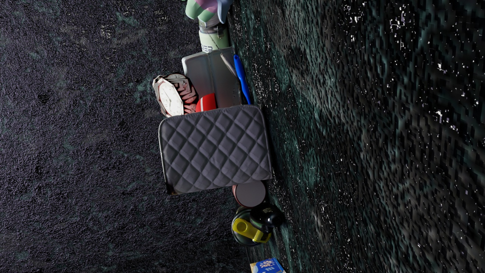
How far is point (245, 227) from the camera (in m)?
0.888
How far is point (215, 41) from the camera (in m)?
0.911
